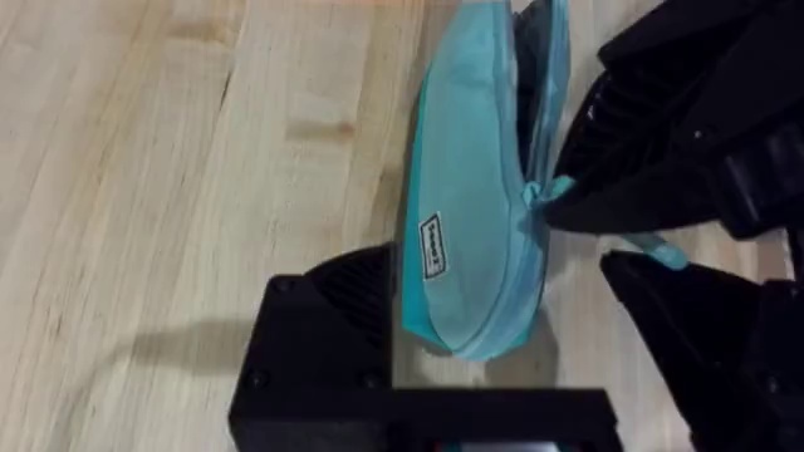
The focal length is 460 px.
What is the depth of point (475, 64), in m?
0.25
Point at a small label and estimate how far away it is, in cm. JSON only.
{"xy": [434, 256], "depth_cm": 25.8}
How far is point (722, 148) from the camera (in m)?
0.12
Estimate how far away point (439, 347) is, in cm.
29.4
